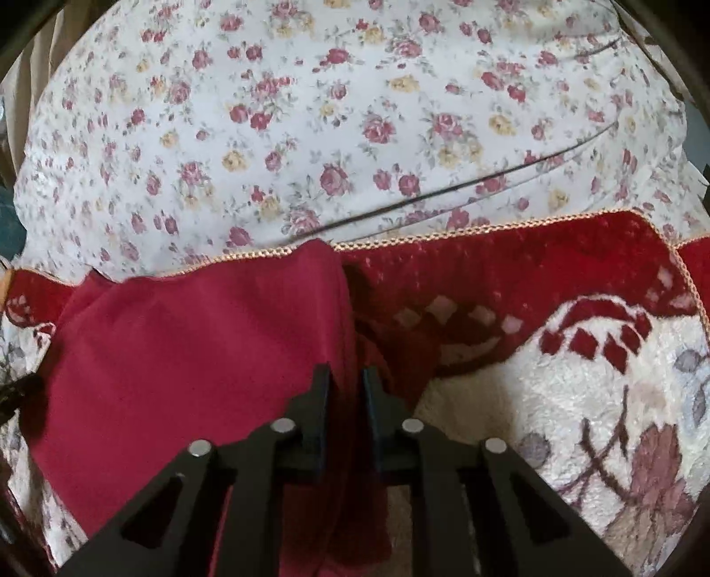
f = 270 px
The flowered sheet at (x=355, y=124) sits 20cm from the camera.
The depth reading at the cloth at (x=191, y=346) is 15cm.
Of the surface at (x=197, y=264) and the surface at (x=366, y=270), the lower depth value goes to the surface at (x=366, y=270).
